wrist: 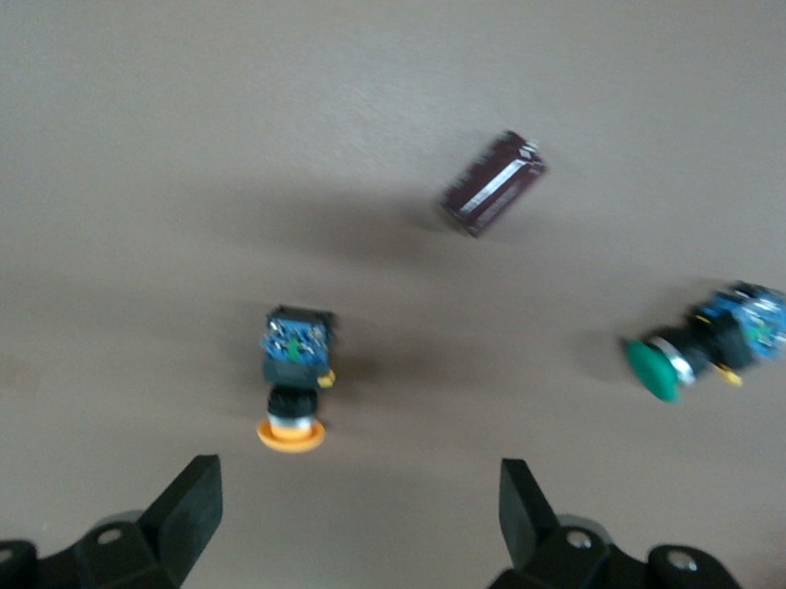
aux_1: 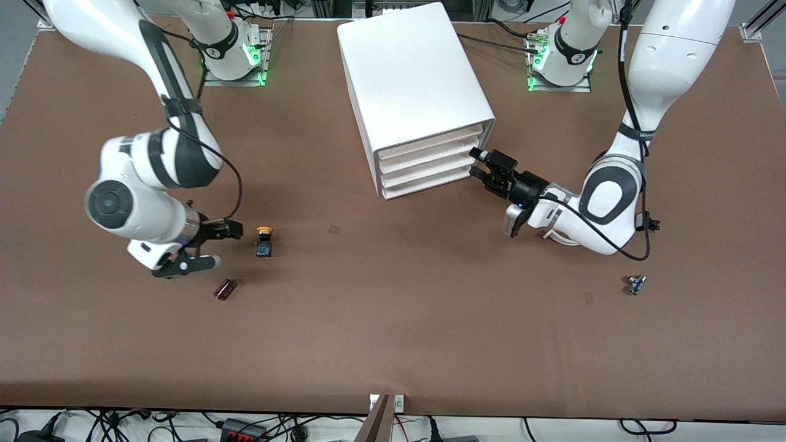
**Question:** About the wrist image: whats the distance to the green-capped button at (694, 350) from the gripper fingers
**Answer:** 20.1 centimeters

